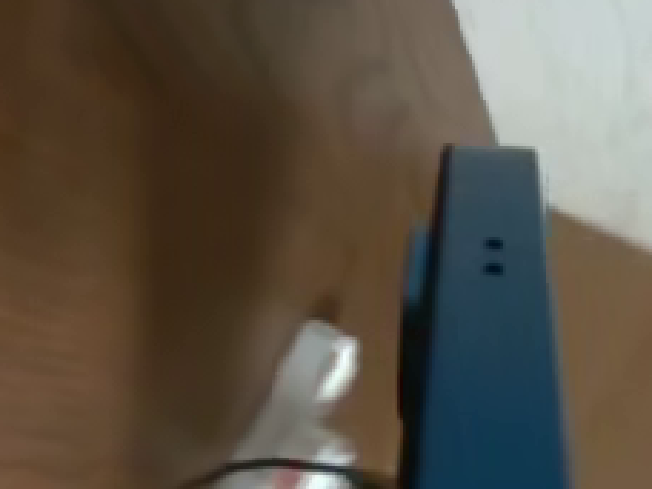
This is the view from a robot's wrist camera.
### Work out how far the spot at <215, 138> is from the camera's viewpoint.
Depth: 0.383 meters.

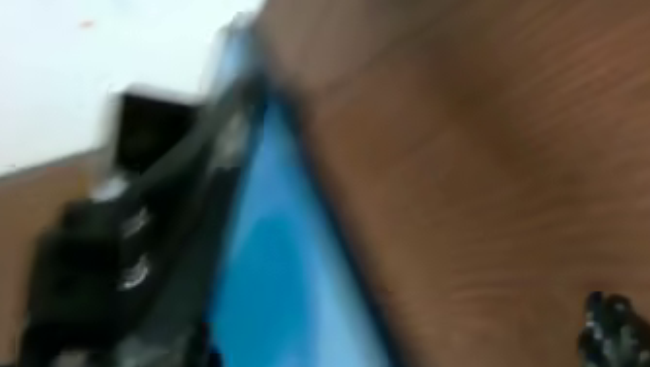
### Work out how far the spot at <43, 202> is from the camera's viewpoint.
Depth: 0.812 meters.

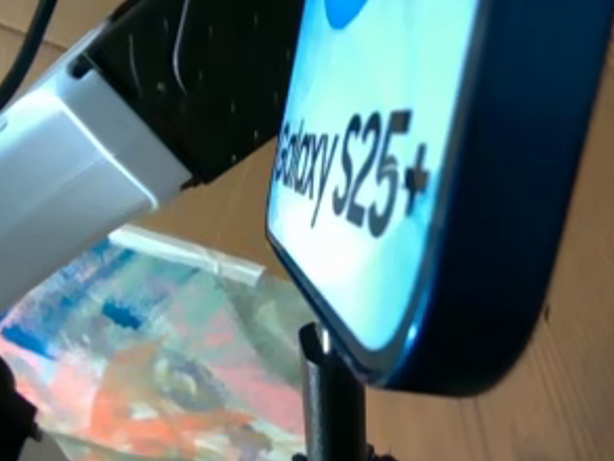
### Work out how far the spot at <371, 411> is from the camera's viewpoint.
Depth: 0.714 meters.

